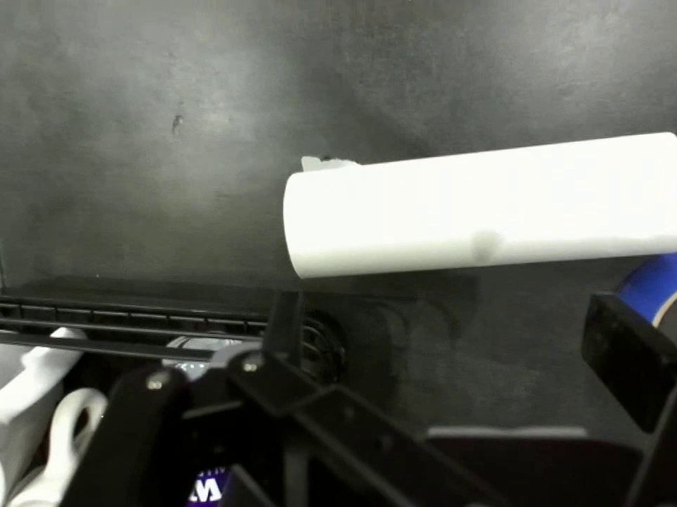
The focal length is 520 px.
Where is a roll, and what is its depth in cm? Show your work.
Location: (585, 199)
Opposite edges: (483, 152), (494, 265)
Apparent size = √((494 - 483)² + (265 - 152)²) = 114 px
True size ≈ 6.1 cm
Distance = focal length × true size / apparent size = 520 × 6.1 / 114 = 27.8 cm
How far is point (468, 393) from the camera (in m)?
0.370
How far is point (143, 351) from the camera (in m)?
0.283
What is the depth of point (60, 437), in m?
0.293
